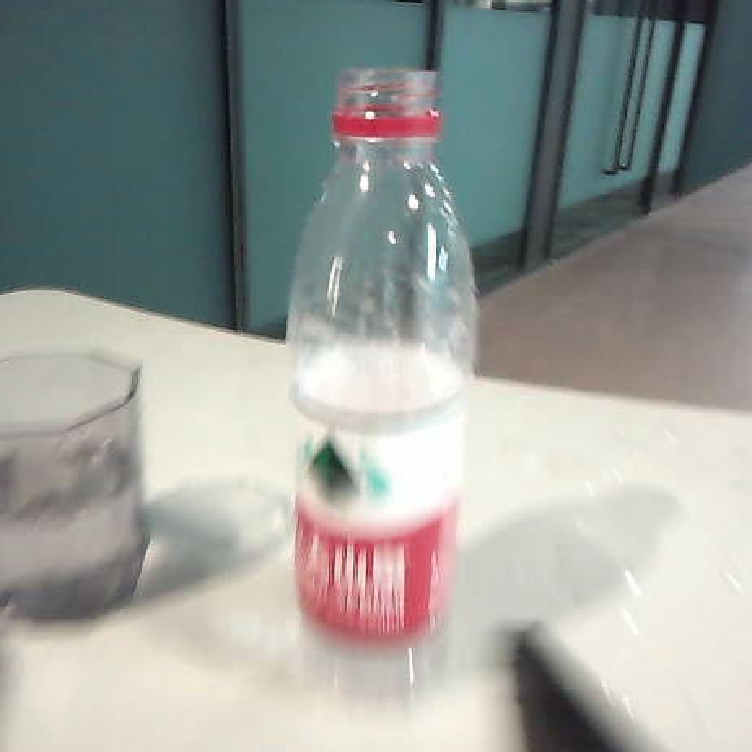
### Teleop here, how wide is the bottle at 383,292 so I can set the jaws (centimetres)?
Roughly 5.7cm.

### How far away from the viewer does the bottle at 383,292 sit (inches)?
Roughly 8.5in.

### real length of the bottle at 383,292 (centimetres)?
Roughly 18.6cm.

